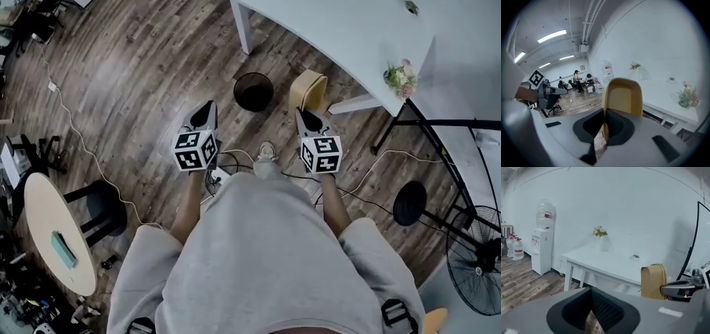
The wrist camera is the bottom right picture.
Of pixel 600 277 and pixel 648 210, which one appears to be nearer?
pixel 648 210

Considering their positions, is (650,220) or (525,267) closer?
(650,220)

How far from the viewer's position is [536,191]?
3.396ft

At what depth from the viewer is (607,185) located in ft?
3.01

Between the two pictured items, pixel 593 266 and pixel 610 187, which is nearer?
pixel 593 266

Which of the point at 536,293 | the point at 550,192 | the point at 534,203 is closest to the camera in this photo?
the point at 536,293

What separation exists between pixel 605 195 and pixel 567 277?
113.7 cm

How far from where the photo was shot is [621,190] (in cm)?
91.5

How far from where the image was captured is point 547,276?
3.770 ft

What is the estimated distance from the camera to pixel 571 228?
3.661ft

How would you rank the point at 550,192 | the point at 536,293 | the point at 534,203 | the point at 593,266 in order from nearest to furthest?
the point at 593,266 → the point at 536,293 → the point at 550,192 → the point at 534,203

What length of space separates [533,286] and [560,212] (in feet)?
4.33

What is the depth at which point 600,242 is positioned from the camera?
0.95 meters

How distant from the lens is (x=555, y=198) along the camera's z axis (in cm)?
103.8

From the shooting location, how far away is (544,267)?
1139 mm

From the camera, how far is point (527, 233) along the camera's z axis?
1.27 m

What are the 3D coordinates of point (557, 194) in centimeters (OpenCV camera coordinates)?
(-81.2, -103.3, 101.9)

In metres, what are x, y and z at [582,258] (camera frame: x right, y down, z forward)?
(-0.183, 0.069, 0.601)

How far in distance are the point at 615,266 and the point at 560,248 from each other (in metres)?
1.06

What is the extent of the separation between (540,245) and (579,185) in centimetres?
117.2

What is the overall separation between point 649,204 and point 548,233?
1.60 meters

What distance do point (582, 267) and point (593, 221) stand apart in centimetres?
73.7

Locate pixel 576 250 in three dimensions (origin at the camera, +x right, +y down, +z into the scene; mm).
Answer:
(-301, 3, 751)
